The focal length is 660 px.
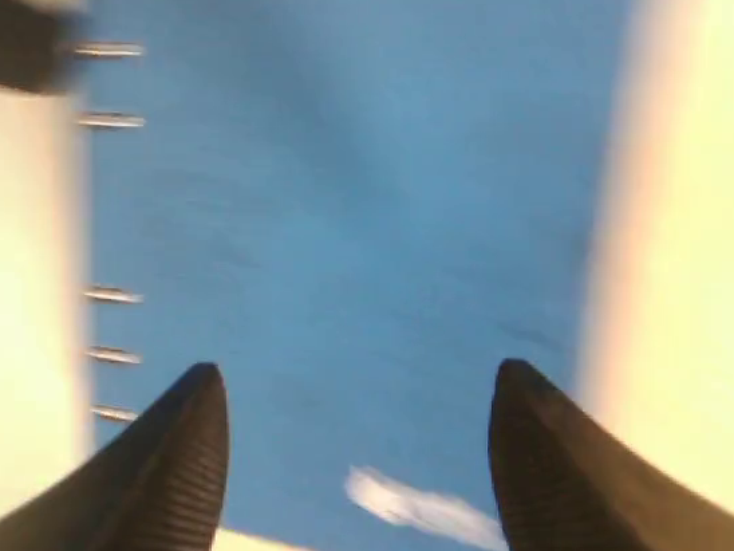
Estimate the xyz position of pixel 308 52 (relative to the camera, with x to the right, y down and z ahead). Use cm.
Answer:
(-1.5, -5.8, 16.9)

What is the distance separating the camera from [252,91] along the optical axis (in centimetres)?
17.9

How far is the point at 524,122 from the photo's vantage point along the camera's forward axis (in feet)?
0.494

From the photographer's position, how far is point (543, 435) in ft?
0.305

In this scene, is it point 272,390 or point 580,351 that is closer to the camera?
point 580,351

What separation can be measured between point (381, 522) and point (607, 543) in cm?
13.7

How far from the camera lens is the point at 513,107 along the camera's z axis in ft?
0.495

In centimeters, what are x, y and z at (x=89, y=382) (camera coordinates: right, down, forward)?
(-10.0, 3.9, 24.1)

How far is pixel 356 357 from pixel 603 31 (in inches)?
4.05

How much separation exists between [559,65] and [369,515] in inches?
5.30

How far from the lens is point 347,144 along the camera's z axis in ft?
0.560

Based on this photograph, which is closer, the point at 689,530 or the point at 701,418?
the point at 689,530

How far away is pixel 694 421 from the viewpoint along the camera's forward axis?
0.151 meters

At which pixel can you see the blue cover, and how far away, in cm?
(358, 181), 17.2 cm

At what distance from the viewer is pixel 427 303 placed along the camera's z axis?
0.173 meters

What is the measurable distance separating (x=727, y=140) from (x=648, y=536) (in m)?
0.095

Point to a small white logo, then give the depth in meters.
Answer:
(418, 507), 0.192 meters

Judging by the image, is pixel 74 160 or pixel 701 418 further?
pixel 74 160

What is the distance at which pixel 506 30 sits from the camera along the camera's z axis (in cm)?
14.8
